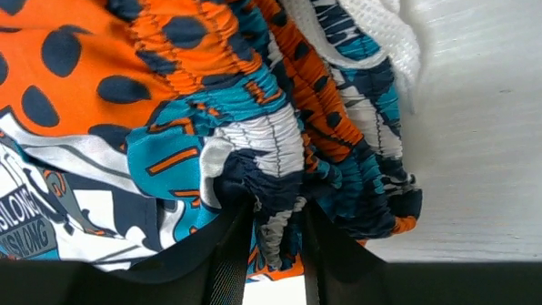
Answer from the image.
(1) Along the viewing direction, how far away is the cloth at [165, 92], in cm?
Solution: 11.4
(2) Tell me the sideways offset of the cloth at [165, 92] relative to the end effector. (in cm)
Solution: left by 3.4
